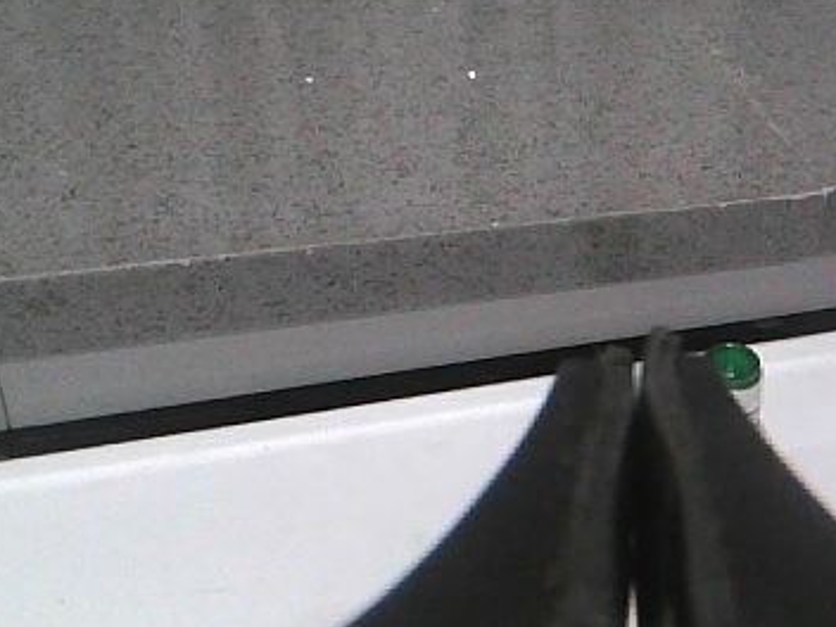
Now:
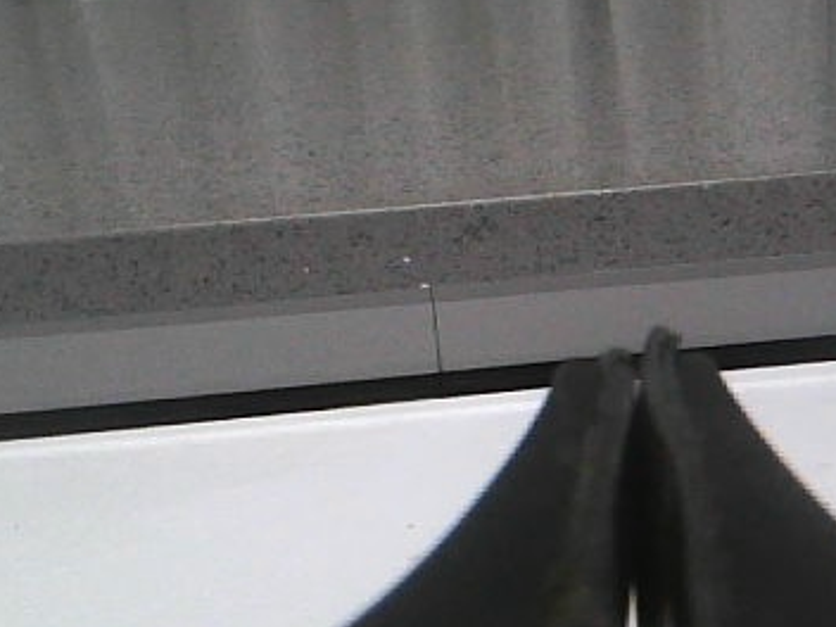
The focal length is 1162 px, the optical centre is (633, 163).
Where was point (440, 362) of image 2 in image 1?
[9, 419]
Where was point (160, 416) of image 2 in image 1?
out of view
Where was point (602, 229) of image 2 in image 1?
[192, 296]
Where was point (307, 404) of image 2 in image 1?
out of view
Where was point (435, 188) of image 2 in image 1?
out of view
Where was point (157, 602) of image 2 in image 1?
out of view
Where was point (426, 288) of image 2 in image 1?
out of view
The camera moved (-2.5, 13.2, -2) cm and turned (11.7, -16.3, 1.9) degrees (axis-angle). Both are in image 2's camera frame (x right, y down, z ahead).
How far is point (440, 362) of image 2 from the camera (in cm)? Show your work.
Match in image 1: (9, 419)
Lens distortion: small
Corrected for the turn = (9, 419) rotated by (-11.7, 16.3, -1.9) degrees = (374, 658)
Disparity in y = 658 - 362 = 296 px
Pixels from centre = 658 - 163 = 495 px
Depth = (focal length * move down - pixels from centre * move ahead) / disparity = (1162 * 13.2 - 495 * (-2)) / 296 = (15338.4 - (-990)) / 296 = 16328.4 / 296 = 55.2 cm
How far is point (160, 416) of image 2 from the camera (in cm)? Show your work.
Match in image 1: out of view, so can't triangulate
Depth: about 54.5 cm
